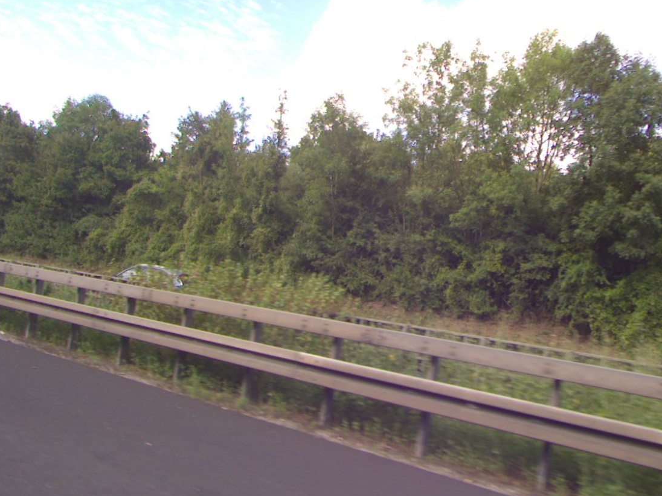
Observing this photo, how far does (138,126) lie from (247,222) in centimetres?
1752

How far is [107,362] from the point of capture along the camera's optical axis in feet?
31.5

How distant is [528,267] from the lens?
2455 cm

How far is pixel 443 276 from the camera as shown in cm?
2840

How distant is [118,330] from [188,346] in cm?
154

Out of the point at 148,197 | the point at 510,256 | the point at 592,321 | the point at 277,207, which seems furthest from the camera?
the point at 148,197

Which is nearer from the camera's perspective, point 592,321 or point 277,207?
point 592,321

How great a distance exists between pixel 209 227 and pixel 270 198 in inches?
253

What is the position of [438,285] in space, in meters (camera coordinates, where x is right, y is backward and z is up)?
(5.31, -28.96, -1.79)

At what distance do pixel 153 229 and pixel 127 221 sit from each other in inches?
74.5

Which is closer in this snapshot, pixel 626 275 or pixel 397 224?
pixel 626 275

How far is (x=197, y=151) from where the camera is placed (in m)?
42.8

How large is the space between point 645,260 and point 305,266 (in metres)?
18.0

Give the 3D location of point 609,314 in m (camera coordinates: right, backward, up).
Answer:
(11.47, -23.29, -2.58)

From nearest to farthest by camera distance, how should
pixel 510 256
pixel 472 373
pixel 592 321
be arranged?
pixel 472 373
pixel 592 321
pixel 510 256

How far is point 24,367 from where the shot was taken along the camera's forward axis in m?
7.80

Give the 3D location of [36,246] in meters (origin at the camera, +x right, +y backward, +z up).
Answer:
(-22.60, -49.59, -0.01)

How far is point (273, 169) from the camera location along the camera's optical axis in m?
38.2

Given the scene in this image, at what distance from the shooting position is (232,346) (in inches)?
294

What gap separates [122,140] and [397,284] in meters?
27.6

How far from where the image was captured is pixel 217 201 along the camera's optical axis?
41037 mm

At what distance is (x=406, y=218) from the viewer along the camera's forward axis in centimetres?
3080

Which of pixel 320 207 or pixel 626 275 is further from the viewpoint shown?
pixel 320 207
